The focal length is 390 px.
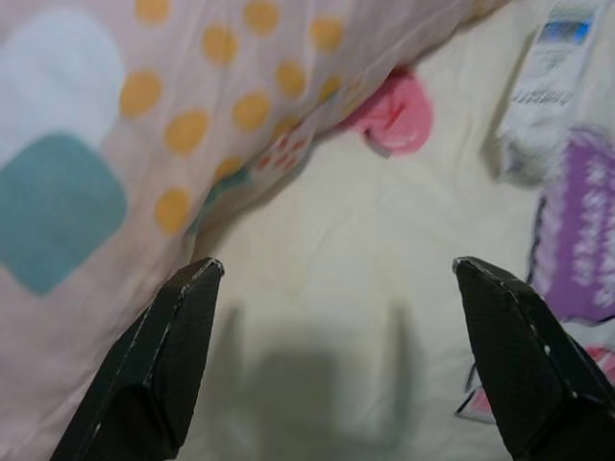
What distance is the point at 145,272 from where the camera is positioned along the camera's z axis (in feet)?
0.487

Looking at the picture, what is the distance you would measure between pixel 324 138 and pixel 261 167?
2.30 inches

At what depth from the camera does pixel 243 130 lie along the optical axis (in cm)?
15.1

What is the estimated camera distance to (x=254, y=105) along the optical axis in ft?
0.497

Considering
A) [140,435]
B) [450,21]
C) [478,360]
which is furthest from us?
[450,21]

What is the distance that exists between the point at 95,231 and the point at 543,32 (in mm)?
276

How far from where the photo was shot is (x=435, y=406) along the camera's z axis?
0.204m

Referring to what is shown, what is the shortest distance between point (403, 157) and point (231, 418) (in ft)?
0.537

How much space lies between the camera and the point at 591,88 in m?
0.250

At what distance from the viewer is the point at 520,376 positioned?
77 mm

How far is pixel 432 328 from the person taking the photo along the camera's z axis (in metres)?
0.192

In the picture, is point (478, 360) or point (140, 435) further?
point (478, 360)

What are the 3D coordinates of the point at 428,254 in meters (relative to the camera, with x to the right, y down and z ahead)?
(0.059, 0.010, 0.199)

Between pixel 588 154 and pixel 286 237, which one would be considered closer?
pixel 286 237

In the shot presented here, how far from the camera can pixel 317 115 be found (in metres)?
0.182

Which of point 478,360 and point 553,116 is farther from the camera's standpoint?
point 553,116

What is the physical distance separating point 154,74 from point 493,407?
0.143 metres

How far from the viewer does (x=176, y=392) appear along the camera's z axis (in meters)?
0.078

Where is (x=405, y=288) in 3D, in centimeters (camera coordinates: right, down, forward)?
(4.7, 2.6, 19.3)

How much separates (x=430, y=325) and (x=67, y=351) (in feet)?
0.509

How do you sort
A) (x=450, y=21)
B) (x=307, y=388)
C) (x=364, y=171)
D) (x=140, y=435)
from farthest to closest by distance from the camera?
(x=450, y=21) > (x=364, y=171) > (x=307, y=388) > (x=140, y=435)

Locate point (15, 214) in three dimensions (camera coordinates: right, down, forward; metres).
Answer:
(-0.099, -0.007, 0.130)

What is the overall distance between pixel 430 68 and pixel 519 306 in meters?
0.210
